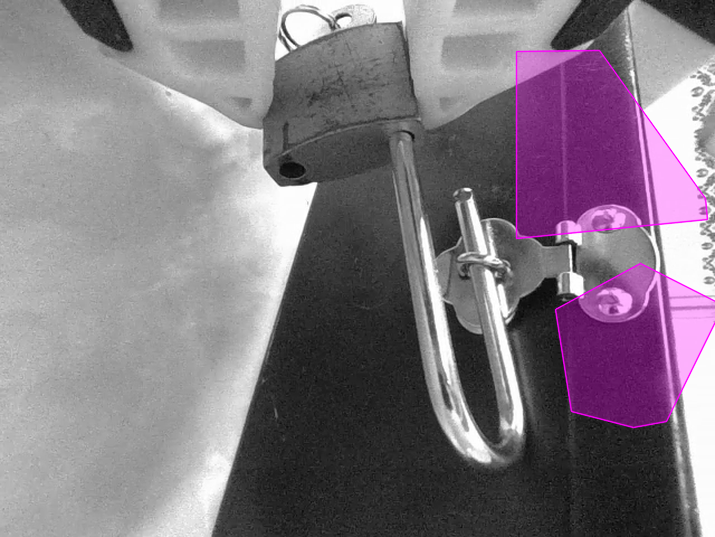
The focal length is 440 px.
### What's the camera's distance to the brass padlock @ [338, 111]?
approx. 3.2 inches

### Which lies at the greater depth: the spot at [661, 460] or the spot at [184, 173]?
the spot at [184, 173]

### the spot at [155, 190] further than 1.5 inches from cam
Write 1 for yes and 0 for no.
1

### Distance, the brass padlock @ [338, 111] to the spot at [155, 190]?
approx. 1.6 inches

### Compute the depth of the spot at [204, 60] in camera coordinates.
approx. 2.7 inches

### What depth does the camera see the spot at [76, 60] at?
approx. 3.1 inches

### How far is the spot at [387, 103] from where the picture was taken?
approx. 3.1 inches

